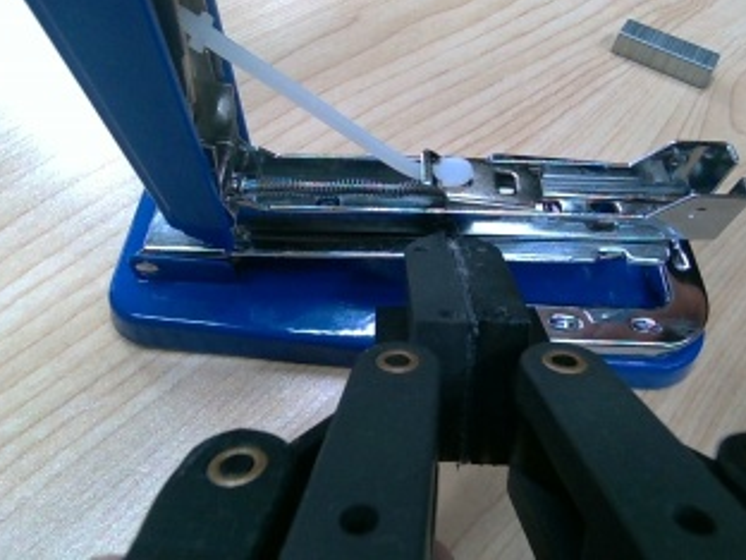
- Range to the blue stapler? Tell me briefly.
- 112 mm or so.
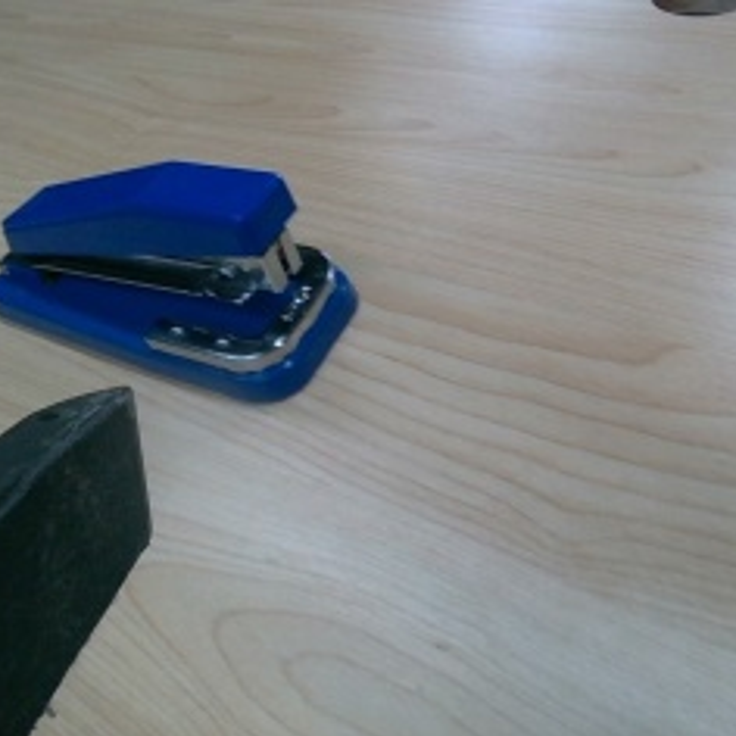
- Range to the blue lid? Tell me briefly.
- 187 mm or so.
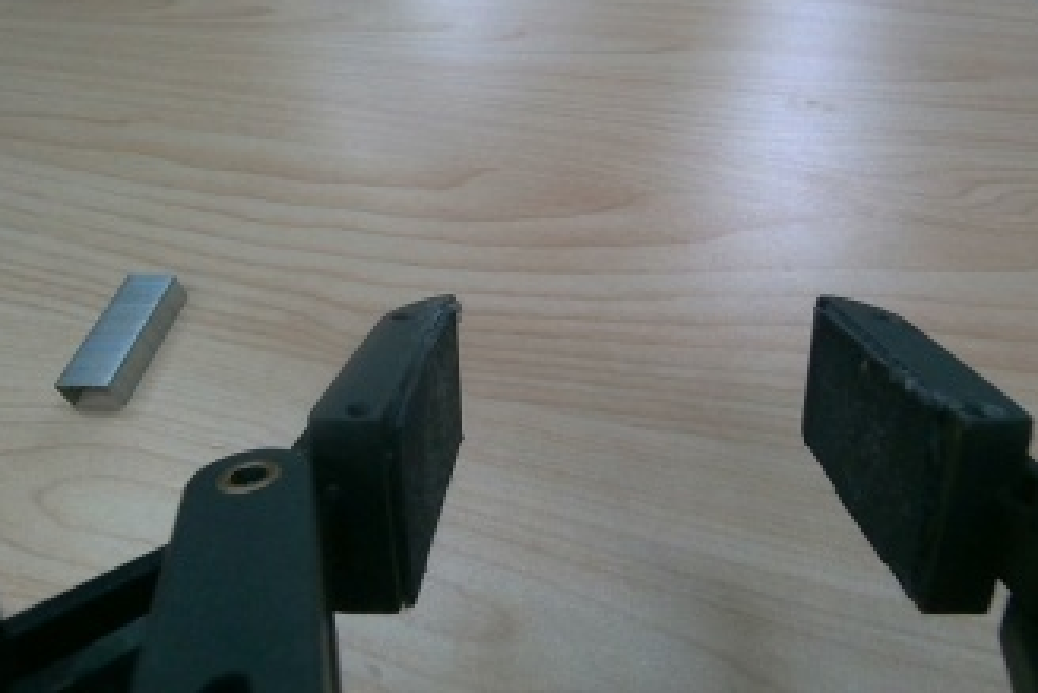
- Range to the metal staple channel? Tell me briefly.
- 155 mm or so.
